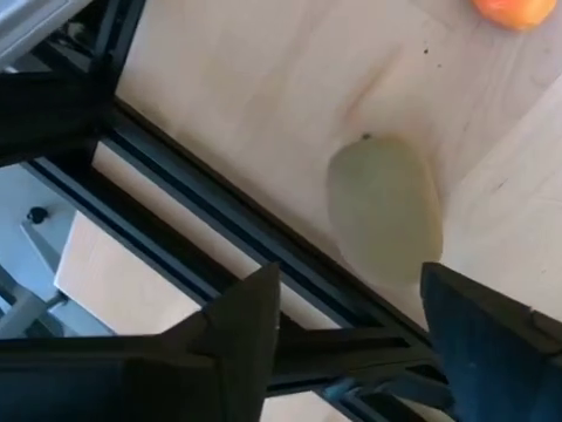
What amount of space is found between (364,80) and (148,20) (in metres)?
0.12

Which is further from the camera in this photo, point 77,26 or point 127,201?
point 127,201

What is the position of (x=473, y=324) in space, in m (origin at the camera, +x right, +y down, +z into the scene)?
(0.039, 0.023, 0.074)

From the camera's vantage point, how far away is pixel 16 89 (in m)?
0.18

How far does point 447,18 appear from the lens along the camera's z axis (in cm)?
15.4

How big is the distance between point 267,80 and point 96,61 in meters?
0.10

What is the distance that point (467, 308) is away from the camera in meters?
0.07

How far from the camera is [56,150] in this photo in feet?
0.66

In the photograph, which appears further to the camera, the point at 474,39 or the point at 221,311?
the point at 474,39

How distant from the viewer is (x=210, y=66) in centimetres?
20.3

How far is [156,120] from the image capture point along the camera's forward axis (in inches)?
9.00

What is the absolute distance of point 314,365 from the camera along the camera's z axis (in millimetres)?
162

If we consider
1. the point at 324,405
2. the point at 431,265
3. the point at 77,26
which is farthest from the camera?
the point at 324,405

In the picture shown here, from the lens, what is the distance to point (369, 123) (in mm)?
181

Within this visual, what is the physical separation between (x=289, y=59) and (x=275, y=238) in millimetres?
93

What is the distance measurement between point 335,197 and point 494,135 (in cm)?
7.8

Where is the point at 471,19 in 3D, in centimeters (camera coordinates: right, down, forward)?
(7.9, -8.0, 15.1)

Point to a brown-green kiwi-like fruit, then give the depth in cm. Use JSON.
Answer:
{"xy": [384, 211], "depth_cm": 15.3}

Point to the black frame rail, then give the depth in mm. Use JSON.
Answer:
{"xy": [230, 235], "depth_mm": 216}
